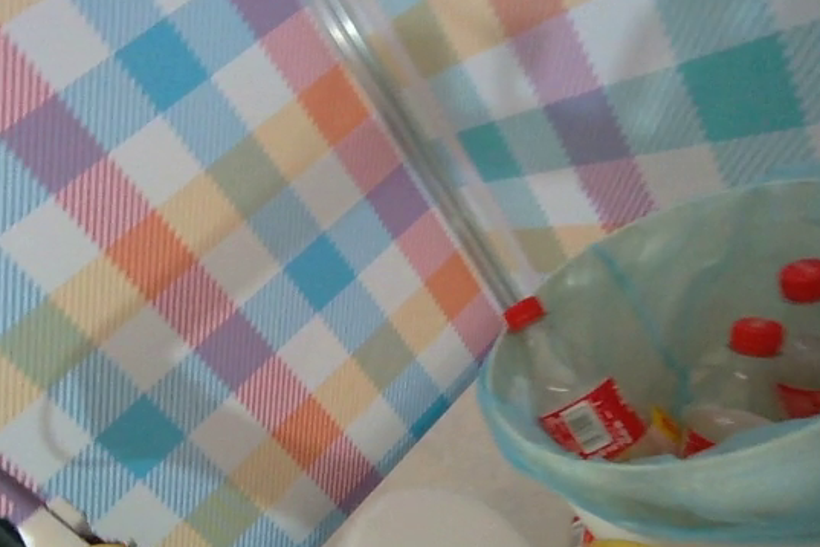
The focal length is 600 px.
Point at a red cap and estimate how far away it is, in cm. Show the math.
Position in the image: (807, 280)
Edge pixels: (807, 258), (807, 303)
Size in pixels = 303 − 258 = 45 px
Physical size ≈ 3.0 cm
Depth = focal length × physical size ÷ size in pixels = 600 × 3.0 ÷ 45 = 40.0 cm
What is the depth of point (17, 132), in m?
0.71
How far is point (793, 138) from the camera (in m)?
0.53
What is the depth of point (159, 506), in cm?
84.4
